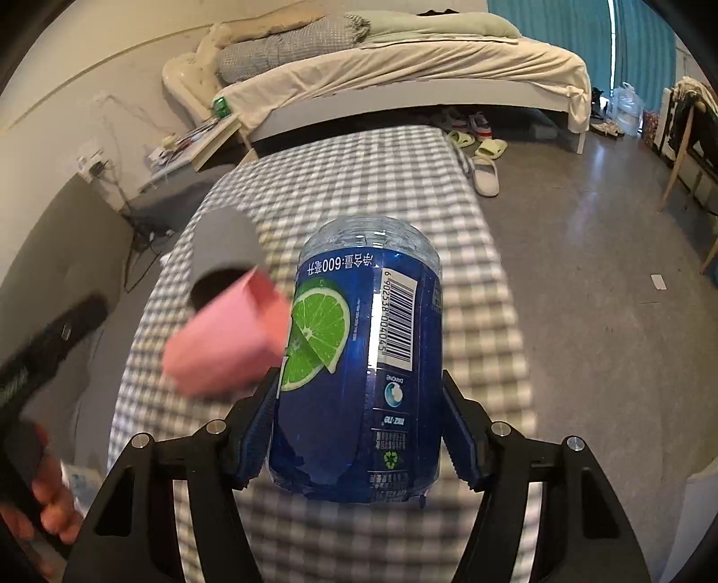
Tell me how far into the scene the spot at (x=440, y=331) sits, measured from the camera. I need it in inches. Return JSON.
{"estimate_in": 4.2}
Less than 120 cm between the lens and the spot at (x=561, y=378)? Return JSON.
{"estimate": true}
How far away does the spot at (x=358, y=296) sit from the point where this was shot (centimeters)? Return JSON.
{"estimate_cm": 9.4}
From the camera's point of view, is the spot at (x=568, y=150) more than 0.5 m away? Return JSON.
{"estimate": true}
